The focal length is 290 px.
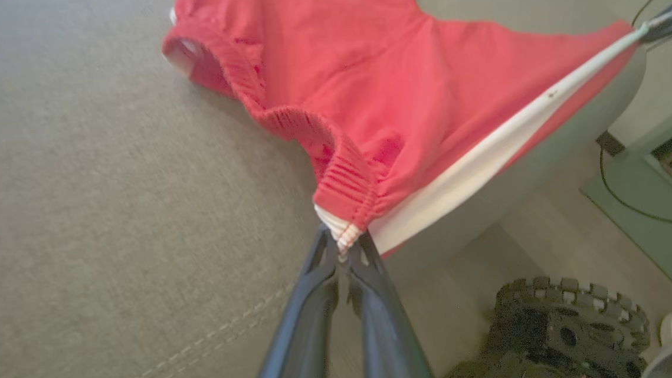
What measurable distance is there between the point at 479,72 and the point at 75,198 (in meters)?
0.28

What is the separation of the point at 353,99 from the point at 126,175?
0.14m

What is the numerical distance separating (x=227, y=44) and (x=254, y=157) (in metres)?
0.06

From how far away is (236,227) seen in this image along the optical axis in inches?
6.51

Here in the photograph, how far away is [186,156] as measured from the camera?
0.17 metres

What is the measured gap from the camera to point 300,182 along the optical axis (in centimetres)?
18.5

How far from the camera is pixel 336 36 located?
0.760 ft

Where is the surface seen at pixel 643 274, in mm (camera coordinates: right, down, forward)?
(764, 211, 654)

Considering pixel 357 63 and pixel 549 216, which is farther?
pixel 549 216

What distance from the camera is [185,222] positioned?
0.16 meters

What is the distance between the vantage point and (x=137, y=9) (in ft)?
0.72

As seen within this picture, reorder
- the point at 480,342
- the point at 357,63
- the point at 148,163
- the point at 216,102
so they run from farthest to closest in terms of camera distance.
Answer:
the point at 480,342
the point at 357,63
the point at 216,102
the point at 148,163

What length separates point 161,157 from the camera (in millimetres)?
168

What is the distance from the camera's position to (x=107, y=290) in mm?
138

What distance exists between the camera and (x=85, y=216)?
0.15 metres

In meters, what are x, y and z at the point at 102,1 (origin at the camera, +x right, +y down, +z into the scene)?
(-0.179, -0.144, 0.220)

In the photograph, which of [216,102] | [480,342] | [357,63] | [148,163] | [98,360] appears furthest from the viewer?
[480,342]

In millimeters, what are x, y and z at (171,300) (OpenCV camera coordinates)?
(-85, 57, 145)

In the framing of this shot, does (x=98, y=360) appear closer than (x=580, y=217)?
Yes

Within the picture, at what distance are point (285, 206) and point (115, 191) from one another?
3.60 inches

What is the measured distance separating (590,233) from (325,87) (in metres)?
0.84

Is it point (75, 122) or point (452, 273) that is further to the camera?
point (452, 273)

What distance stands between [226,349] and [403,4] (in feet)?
1.01
